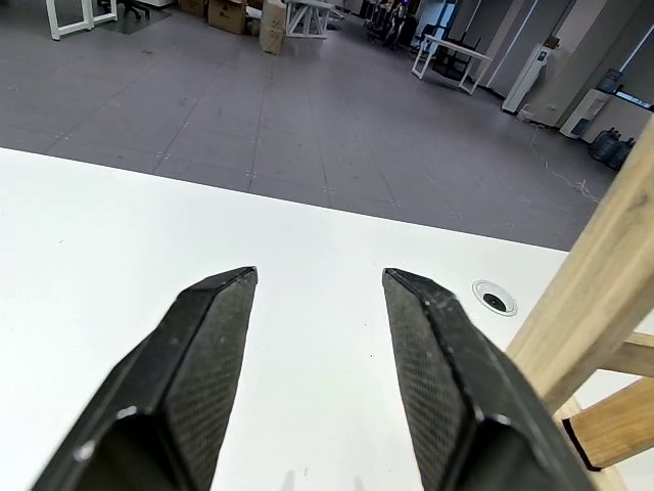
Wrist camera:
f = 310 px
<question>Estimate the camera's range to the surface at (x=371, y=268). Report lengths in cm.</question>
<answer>37.3</answer>
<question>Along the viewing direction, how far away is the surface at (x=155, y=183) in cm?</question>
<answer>37.1</answer>
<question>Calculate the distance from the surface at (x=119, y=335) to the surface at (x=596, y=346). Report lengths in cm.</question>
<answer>29.2</answer>
